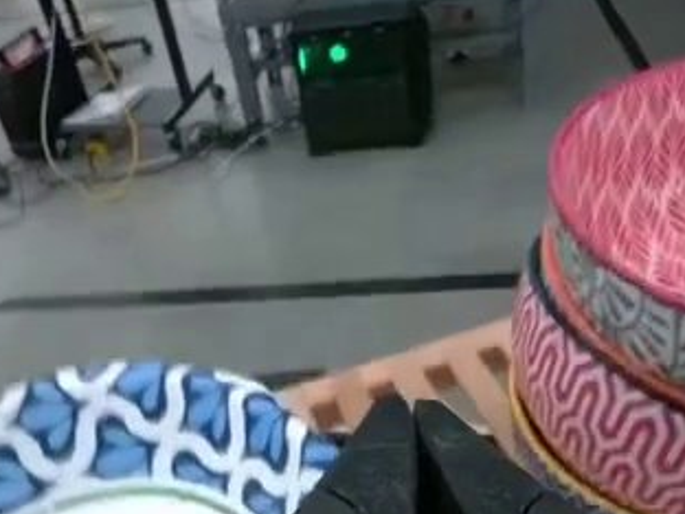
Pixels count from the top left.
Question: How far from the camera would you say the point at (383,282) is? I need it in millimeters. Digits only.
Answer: 2268

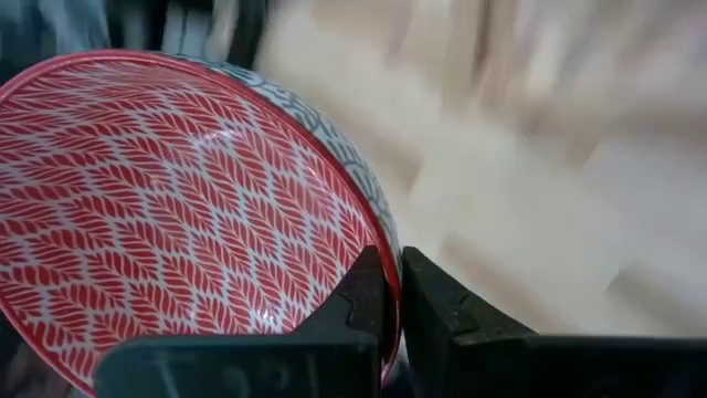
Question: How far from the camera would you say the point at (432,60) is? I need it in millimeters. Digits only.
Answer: 384

